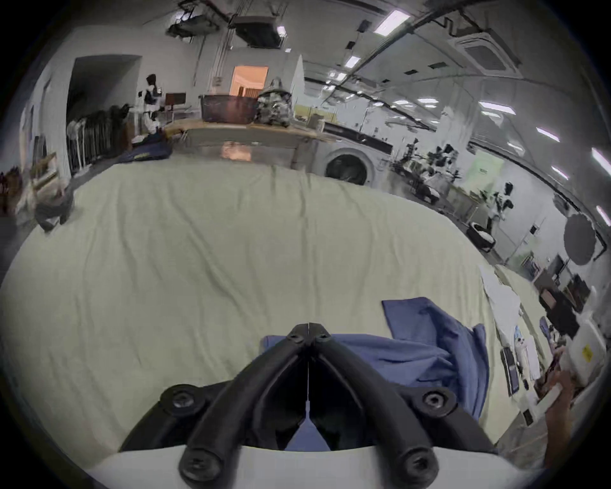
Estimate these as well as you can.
Operator: Depth reading at the surface at <403, 168>, in cm? Tell me briefly.
Robot: About 550.3 cm.
Operator: Distance from the surface at <185, 115> to the surface at <372, 359>, in cm? Tell me briefly.
Robot: About 586.6 cm, straight-line.
Operator: Given 200 cm, is the surface at <185, 115> nearer the camera than that? Reply YES or NO.
Robot: NO
